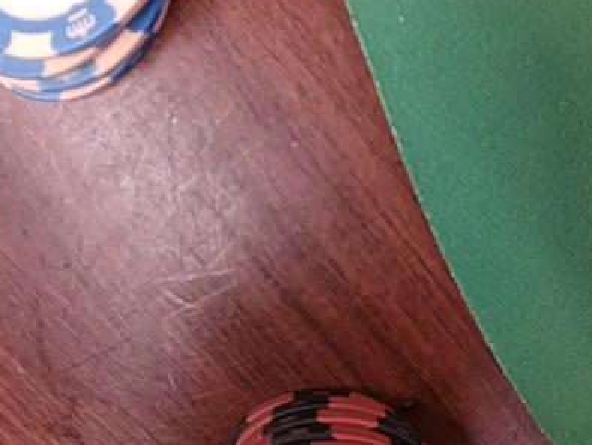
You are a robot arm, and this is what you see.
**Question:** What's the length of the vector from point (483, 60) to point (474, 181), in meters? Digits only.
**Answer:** 0.019

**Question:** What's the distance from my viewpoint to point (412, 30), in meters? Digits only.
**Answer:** 0.072

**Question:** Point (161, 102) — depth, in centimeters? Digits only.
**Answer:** 8.0

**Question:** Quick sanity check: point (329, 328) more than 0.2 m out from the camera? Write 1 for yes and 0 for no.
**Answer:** 0

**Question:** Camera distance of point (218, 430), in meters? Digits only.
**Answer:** 0.094

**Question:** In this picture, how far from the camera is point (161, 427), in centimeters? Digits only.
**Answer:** 9.5

